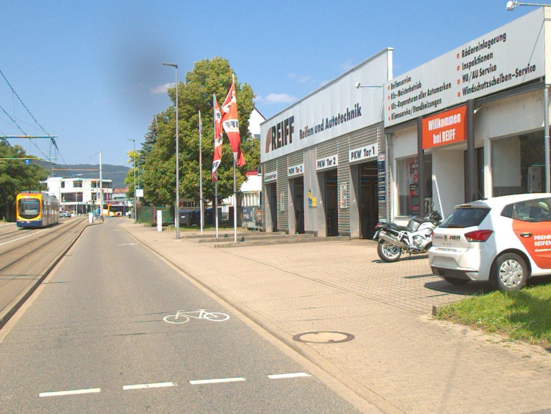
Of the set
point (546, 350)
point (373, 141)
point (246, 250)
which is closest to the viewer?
point (546, 350)

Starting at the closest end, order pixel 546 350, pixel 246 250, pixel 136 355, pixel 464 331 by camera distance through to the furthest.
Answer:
pixel 546 350, pixel 136 355, pixel 464 331, pixel 246 250

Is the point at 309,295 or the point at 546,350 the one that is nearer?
the point at 546,350

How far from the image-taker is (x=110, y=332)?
8905 millimetres

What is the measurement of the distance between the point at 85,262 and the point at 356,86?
12.8 metres

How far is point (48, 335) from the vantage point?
29.1 ft

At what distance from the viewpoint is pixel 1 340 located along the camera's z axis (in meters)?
8.52

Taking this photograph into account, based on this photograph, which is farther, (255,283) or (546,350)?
(255,283)

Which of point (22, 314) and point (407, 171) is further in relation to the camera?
point (407, 171)

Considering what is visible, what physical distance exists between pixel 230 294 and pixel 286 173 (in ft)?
85.6

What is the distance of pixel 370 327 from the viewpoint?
854 centimetres

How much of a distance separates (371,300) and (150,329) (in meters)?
3.75

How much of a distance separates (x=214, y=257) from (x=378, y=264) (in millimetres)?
7201

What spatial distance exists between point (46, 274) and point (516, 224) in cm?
1209

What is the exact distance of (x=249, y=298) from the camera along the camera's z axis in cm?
1162

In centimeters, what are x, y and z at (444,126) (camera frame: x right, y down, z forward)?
(501, -227, 1996)

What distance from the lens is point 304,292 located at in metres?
12.1

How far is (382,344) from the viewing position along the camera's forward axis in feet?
24.8

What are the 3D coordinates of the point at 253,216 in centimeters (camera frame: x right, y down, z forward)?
(-155, 60, 4735)

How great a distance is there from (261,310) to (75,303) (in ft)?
12.5

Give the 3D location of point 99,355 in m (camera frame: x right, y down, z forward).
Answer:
(-1.97, 1.59, 7.50)

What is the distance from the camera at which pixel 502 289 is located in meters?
9.39

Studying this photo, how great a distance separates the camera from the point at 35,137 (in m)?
48.1
